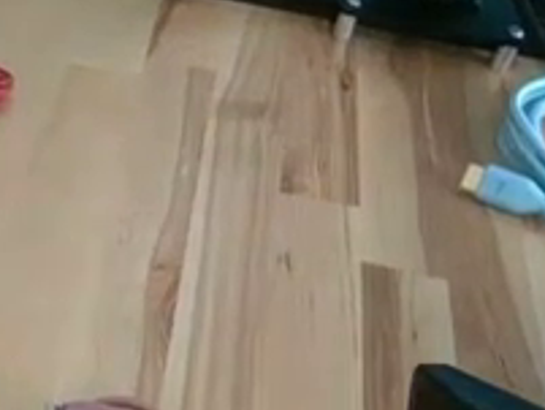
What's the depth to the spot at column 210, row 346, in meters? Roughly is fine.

About 0.39 m.

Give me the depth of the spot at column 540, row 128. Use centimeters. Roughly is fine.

That's 53 cm.

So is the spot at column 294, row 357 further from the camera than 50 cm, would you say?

No.

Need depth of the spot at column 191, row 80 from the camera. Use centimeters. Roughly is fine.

Close to 53 cm.

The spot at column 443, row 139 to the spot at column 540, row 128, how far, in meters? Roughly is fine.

Roughly 0.05 m in a straight line.

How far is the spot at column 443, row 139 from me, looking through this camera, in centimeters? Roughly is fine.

54 cm.

